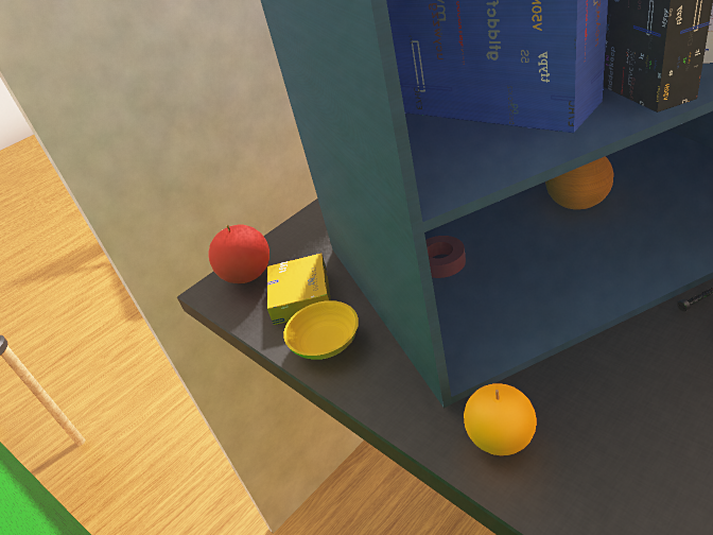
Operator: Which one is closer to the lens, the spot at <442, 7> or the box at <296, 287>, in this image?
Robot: spot at <442, 7>
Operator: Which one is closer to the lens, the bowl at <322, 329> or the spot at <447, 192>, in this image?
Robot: spot at <447, 192>
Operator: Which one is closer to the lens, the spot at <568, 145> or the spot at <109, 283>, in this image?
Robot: spot at <568, 145>
